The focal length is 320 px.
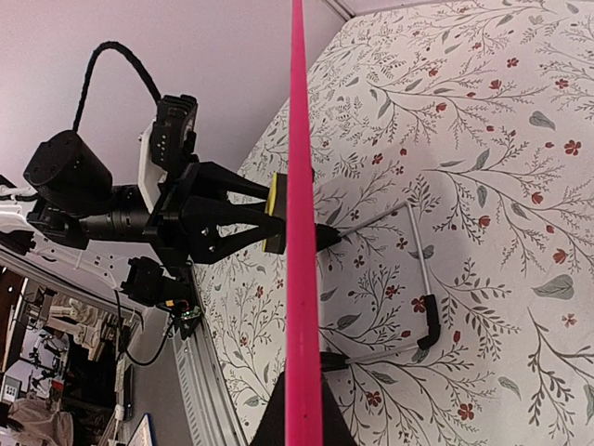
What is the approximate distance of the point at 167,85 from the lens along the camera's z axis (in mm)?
629

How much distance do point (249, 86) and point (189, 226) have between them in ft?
1.862

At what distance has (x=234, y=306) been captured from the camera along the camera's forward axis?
0.488 metres

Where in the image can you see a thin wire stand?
[424,276]

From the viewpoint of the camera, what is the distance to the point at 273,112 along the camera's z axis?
758 millimetres

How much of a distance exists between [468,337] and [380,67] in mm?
431

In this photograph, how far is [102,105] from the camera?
0.585 metres

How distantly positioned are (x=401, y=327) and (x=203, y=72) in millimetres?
660

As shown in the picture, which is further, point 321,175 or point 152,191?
point 321,175

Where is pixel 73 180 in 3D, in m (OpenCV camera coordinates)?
(-0.183, -0.033, 0.211)

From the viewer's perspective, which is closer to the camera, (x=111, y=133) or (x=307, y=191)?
(x=307, y=191)

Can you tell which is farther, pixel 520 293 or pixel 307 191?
pixel 520 293

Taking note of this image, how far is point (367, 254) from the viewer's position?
33.7 centimetres

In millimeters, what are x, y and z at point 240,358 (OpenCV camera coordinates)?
(-83, 195, 419)

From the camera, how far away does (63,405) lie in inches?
94.52

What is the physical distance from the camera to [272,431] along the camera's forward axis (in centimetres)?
6.1

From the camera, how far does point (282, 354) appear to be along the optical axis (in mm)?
362

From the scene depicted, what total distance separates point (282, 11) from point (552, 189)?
2.314 feet
